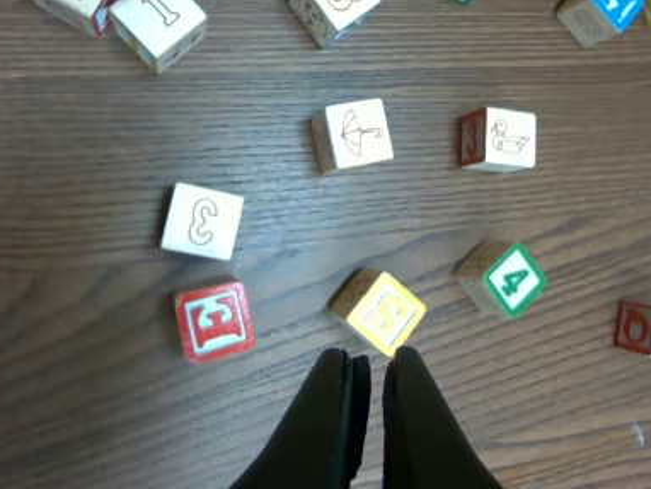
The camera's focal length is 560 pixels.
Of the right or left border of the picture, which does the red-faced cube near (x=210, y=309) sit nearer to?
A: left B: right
A

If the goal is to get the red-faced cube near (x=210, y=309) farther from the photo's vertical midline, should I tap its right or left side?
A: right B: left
A

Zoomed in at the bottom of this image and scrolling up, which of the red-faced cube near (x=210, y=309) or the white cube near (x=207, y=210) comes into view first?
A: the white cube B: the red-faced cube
B

